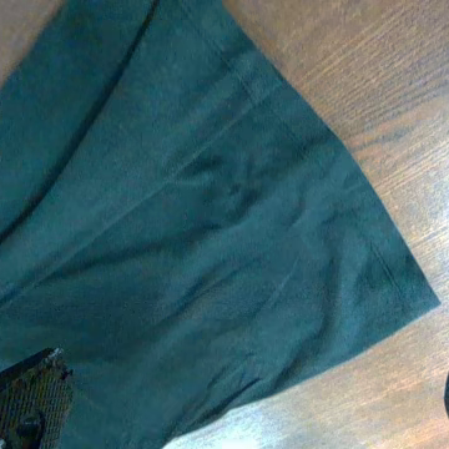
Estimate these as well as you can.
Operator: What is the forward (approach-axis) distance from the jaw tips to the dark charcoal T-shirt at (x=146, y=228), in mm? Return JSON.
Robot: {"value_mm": 229}
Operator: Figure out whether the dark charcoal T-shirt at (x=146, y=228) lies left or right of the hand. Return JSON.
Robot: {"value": "left"}
